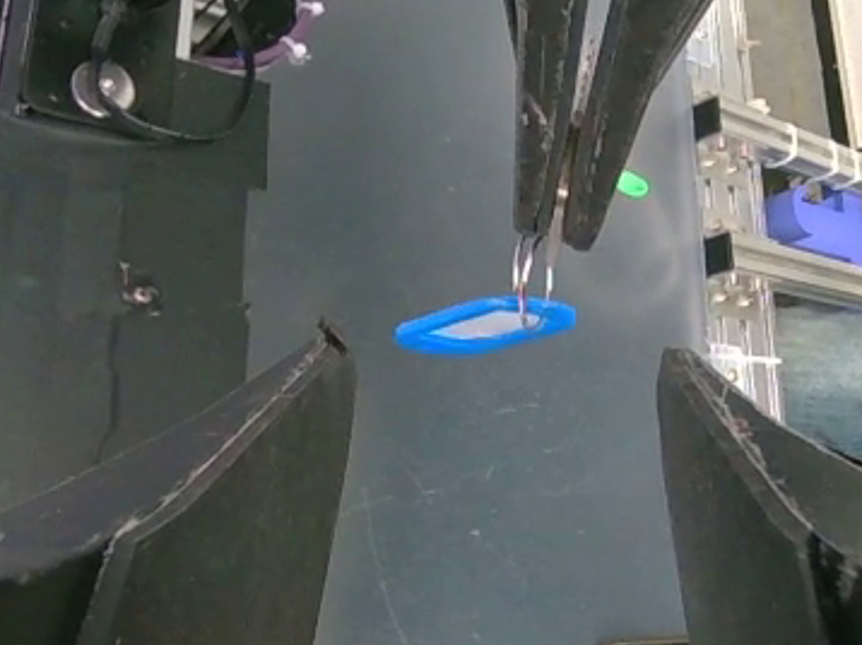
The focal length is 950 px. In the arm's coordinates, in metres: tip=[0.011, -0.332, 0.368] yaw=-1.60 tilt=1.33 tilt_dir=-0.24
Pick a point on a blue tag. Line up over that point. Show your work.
Blue tag: pixel (485, 326)
Spot straight below the gripper: (4, 518)
Gap right in the picture: about 0.016 m
Gap up in the picture: about 0.014 m
Picture right, in the arm's axes = (cos(yaw), sin(yaw)) = (cos(-1.60), sin(-1.60)) = (-0.029, -1.000)
Picture up, in the arm's axes = (-sin(yaw), cos(yaw)) = (1.000, -0.029)
Move = gap right * picture right + gap up * picture up = 0.016 * (-0.029, -1.000) + 0.014 * (1.000, -0.029) = (0.014, -0.016) m
Goal = tip + move = (0.011, -0.332) + (0.014, -0.016) = (0.025, -0.348) m
Length of the move = sqrt(0.014^2 + (-0.016)^2) = 0.021 m
Lined up already (within 0.02 m)? 0.021 >= 0.02, so no
